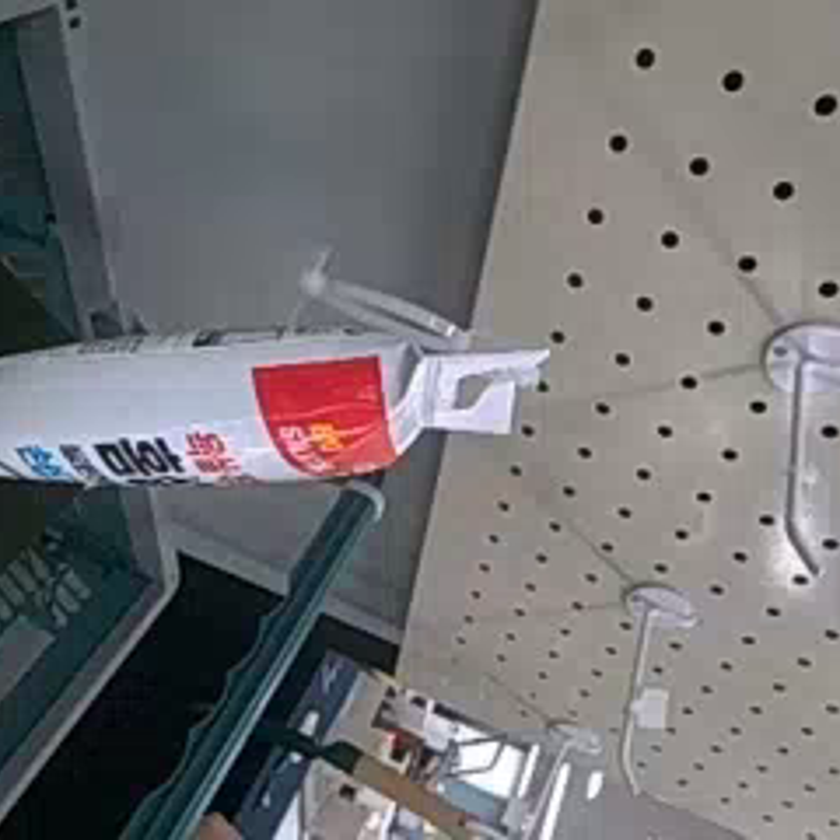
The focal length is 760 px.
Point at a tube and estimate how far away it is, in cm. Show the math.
Location: (180, 407)
Endpoints: (154, 338), (157, 482)
Span in pixels = sqrt((157 - 154)^2 + (482 - 338)^2) = 144 px
Actual span: about 2.1 cm
Depth = focal length * actual span / span in pixels = 760 * 2.1 / 144 = 11.1 cm
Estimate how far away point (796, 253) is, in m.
0.27
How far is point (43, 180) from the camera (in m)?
0.25
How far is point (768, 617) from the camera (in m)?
0.38
